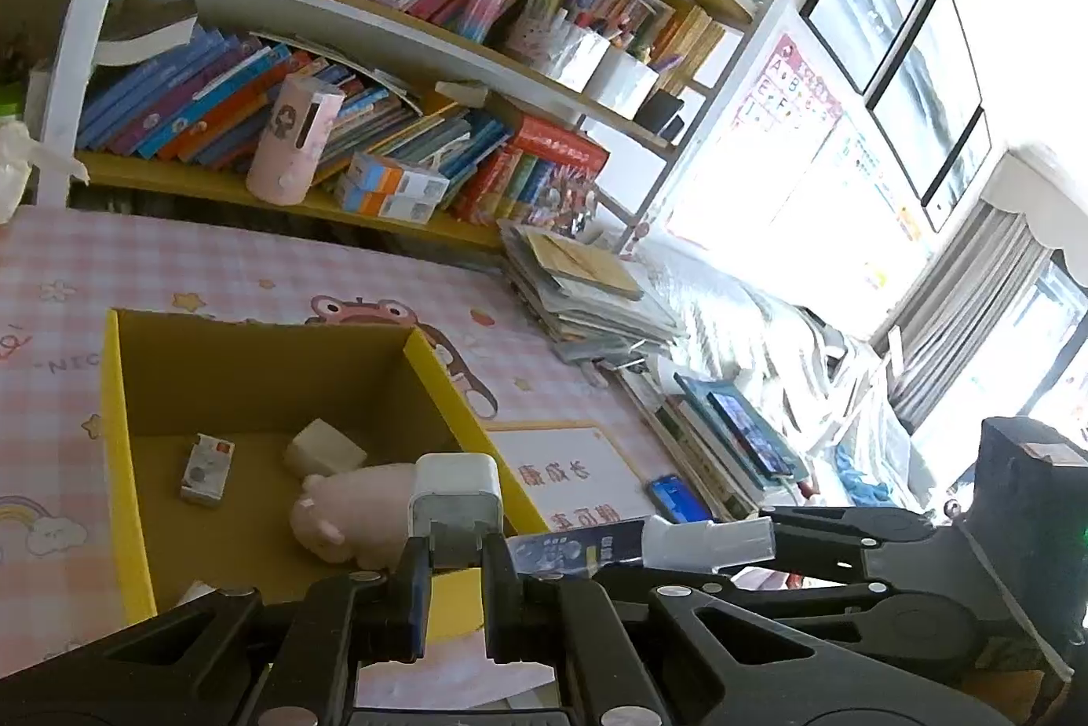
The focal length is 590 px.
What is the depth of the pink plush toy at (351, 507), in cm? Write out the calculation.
Physical size ≈ 6.4 cm
Edge pixels: (344, 562), (356, 469)
Size in pixels = √((356 - 344)² + (562 - 469)²) = 94 px
Distance from the camera = focal length · physical size / size in pixels = 590 · 6.4 / 94 = 40.2 cm
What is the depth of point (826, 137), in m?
1.489
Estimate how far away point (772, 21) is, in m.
0.769
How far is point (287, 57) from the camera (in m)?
0.651
